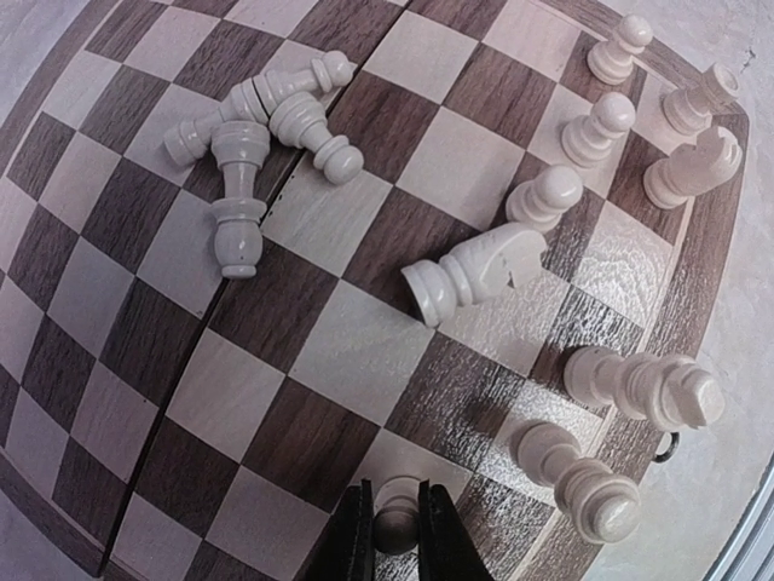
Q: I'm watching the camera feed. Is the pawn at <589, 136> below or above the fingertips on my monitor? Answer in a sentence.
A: In the shot, the pawn at <589, 136> is above the fingertips.
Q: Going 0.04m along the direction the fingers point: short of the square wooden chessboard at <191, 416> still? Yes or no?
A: no
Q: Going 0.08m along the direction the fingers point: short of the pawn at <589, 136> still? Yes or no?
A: no
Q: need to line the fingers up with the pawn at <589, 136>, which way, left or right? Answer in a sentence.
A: To bring the tool in line with the pawn at <589, 136>, nudge it right.
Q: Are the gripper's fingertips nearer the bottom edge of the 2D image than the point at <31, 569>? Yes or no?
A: No.
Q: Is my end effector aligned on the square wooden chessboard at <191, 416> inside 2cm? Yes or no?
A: no
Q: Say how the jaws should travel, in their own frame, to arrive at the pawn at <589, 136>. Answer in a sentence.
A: The TCP reaches the pawn at <589, 136> after a tool-frame translation of 0.058m to the right, 0.079m up and 0.057m forward.
